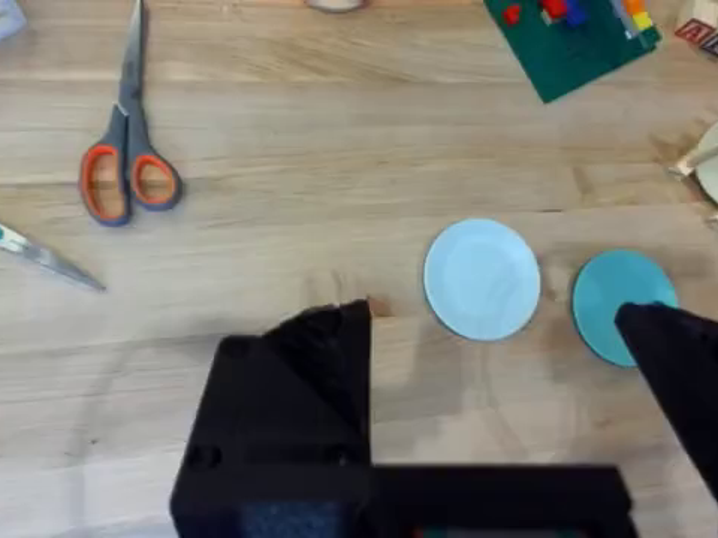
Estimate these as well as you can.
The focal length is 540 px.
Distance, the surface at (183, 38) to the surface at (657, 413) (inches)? approx. 22.5 inches
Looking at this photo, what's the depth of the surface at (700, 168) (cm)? approx. 56.0 centimetres
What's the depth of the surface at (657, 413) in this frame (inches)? approx. 20.5 inches
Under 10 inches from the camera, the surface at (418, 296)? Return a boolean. false
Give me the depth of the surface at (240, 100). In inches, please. approx. 19.7 inches
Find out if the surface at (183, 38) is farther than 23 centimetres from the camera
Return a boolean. true
